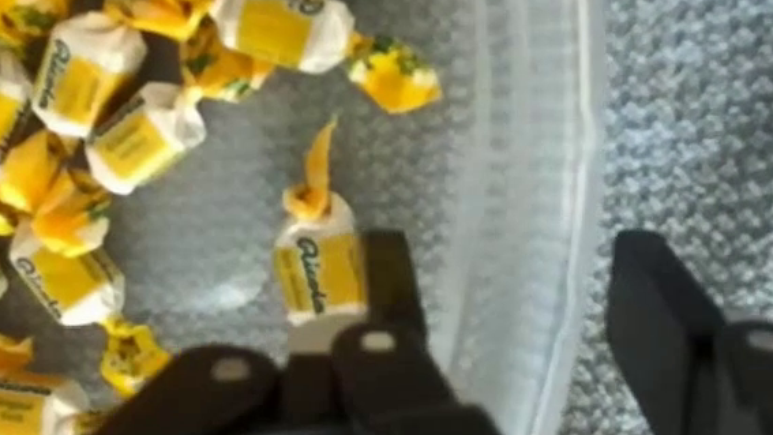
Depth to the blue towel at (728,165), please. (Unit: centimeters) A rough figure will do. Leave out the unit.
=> 18
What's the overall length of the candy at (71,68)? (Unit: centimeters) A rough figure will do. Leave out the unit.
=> 2
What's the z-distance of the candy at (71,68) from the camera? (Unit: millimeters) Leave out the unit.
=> 184
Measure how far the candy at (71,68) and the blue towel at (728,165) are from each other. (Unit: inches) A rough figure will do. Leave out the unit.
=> 5
